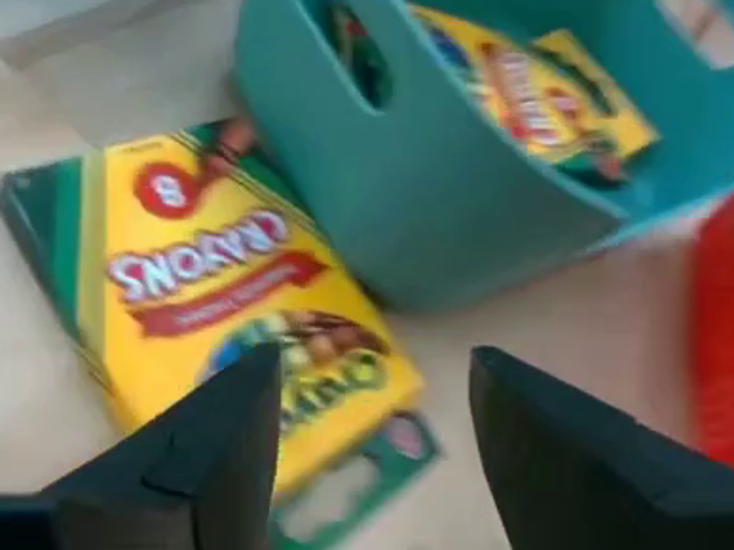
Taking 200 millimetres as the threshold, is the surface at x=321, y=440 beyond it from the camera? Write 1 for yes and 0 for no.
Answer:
0
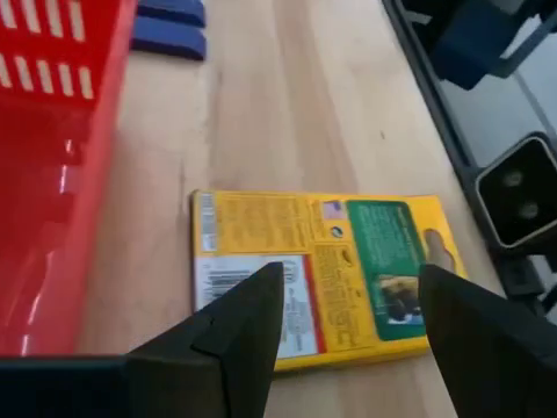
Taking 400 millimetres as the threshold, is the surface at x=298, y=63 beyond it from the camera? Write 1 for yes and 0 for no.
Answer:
0
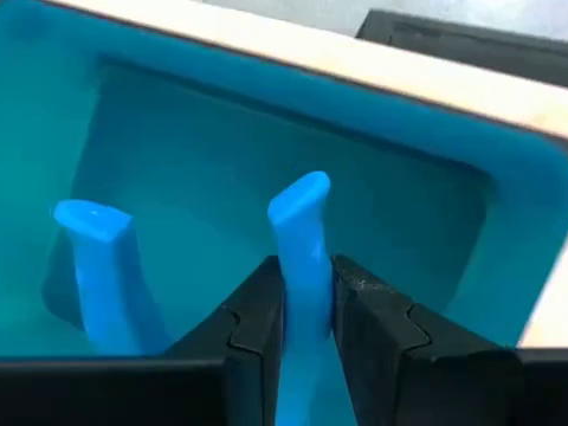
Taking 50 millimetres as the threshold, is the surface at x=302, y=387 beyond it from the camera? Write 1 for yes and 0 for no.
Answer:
1
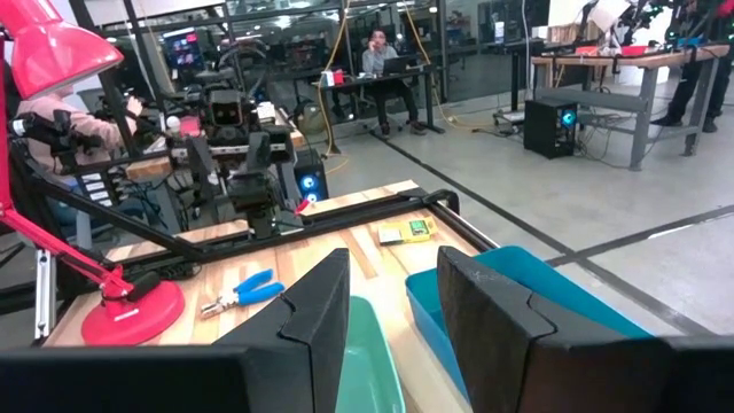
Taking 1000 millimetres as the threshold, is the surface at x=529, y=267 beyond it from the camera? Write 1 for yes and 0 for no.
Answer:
0
